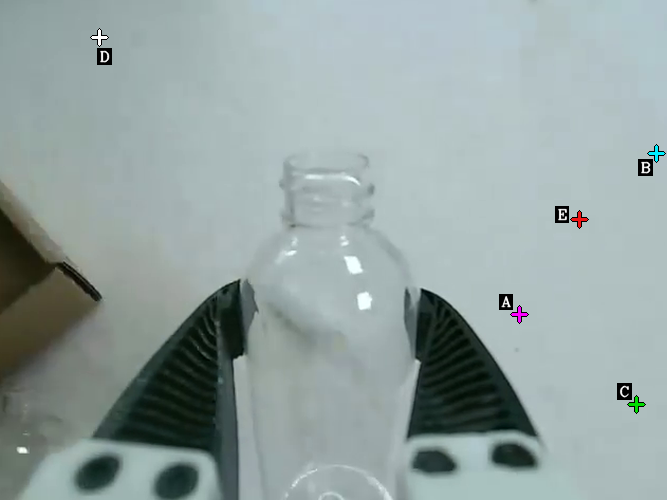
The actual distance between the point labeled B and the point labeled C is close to 179 millimetres.
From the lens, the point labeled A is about 264 millimetres away.
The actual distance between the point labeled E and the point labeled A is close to 81 millimetres.
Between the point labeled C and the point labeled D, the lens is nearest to the point labeled C.
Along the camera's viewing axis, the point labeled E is 296 millimetres out.
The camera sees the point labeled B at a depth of 327 millimetres.
